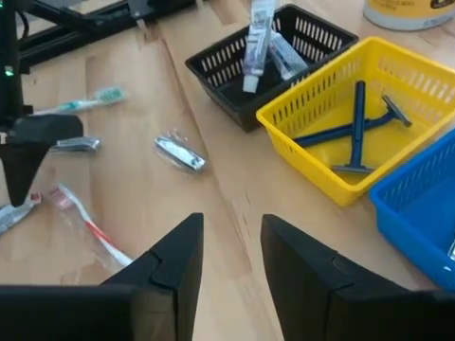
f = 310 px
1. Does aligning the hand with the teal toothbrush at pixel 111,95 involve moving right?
No.
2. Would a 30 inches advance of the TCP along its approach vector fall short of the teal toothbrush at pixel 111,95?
No.
